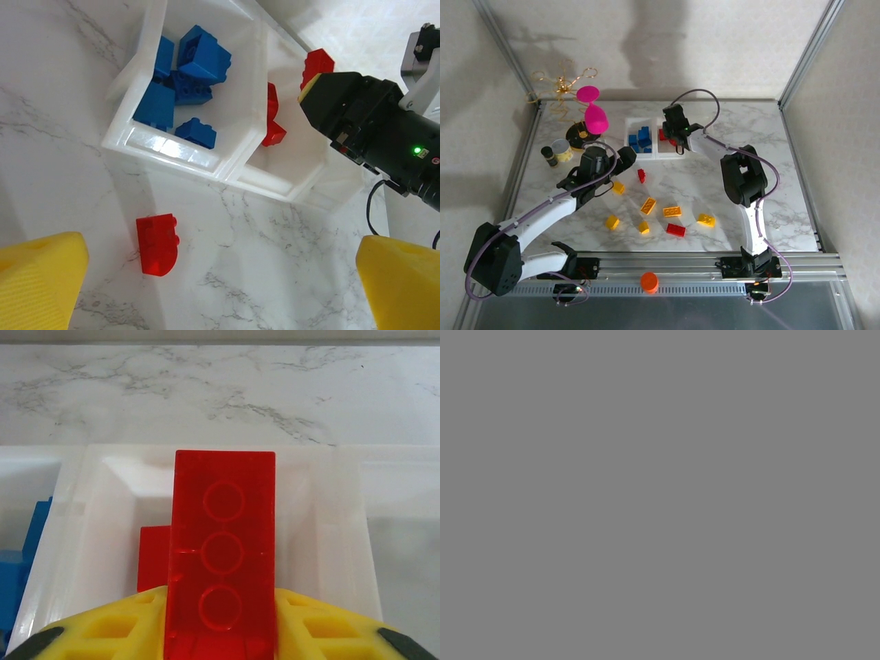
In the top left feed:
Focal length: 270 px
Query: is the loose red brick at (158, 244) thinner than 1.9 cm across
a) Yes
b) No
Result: b) No
